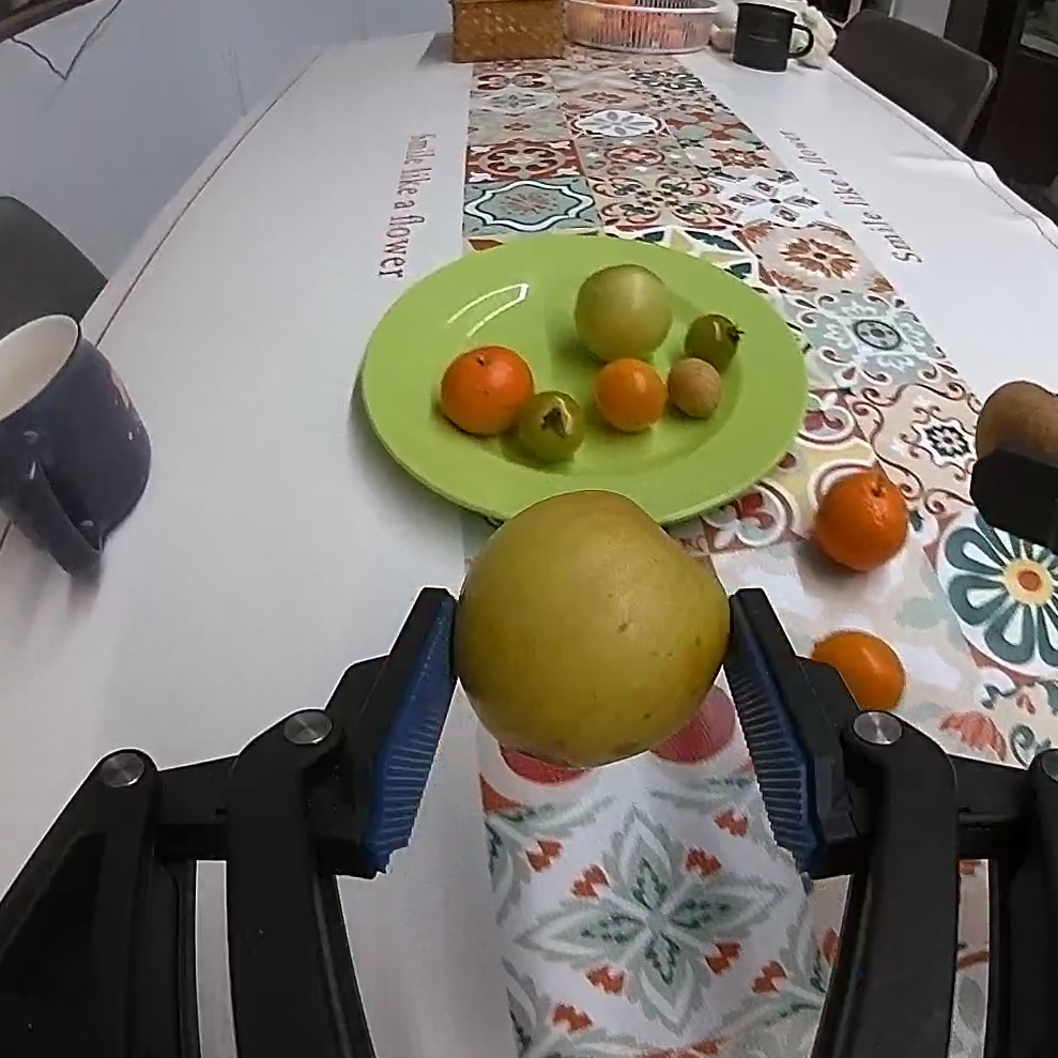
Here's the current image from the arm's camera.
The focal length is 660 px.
<question>Sweeping your eyes left to right across the picture, which one do you see second, the black mug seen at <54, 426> or the orange seen at <488, 382>?</question>
<answer>the orange</answer>
<question>To bring the black mug horizontally closer to the orange seen at <488, 382>, is moving it rightward in the image the wrong way?</question>
<answer>no</answer>
